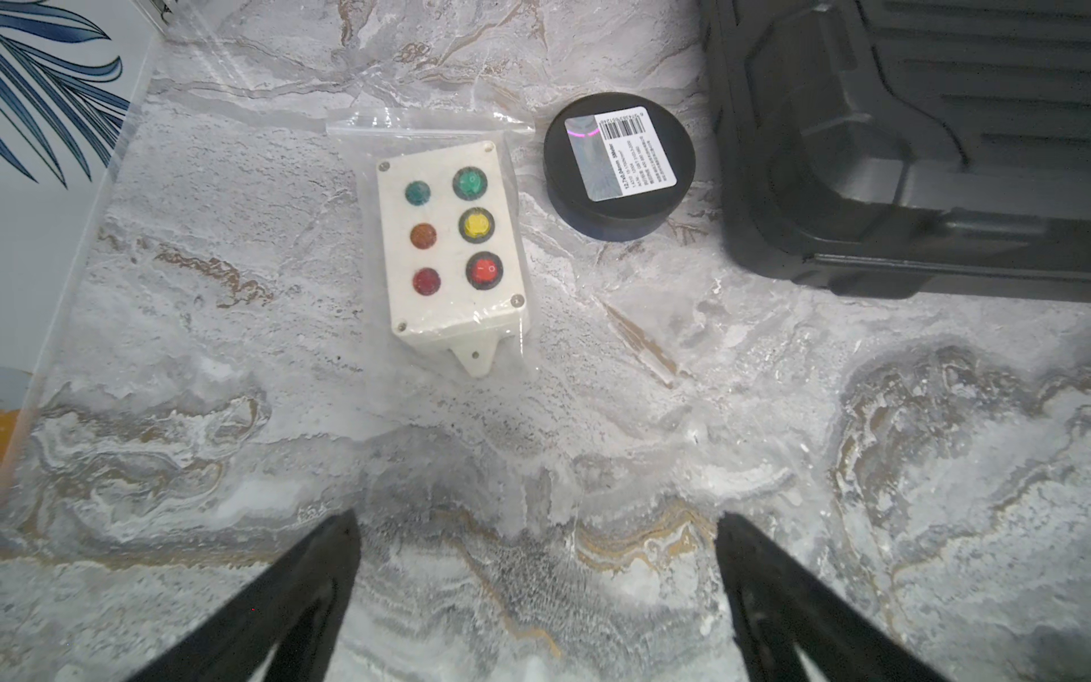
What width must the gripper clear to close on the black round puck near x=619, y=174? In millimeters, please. About 80 mm across.
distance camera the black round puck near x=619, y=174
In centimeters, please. Somewhere near 20.3 cm.
